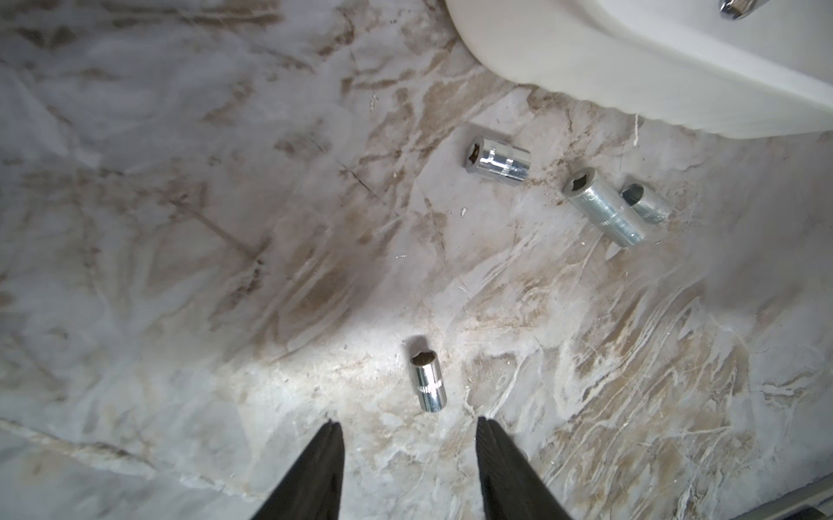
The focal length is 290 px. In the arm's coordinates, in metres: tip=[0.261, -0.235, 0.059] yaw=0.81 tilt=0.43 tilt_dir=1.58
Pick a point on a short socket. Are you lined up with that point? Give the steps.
Short socket: pixel (423, 362)
Going straight down, the gripper lands at: (381, 366)
Gap right in the image ≈ 0.018 m
Gap up in the image ≈ 0.003 m
Image right, in the arm's axes = (cos(yaw), sin(yaw)) = (cos(0.81), sin(0.81)) = (0.689, 0.724)
Image up, in the arm's axes = (-sin(yaw), cos(yaw)) = (-0.724, 0.689)
Move = gap right × image right + gap up × image up = 0.018 × (0.689, 0.724) + 0.003 × (-0.724, 0.689) = (0.010, 0.015) m
Goal = tip + move = (0.261, -0.235) + (0.010, 0.015) = (0.271, -0.220) m
Length of the move = √(0.010² + 0.015²) = 0.018 m
Lined up (within 0.02 m)? 0.018 < 0.02, so yes
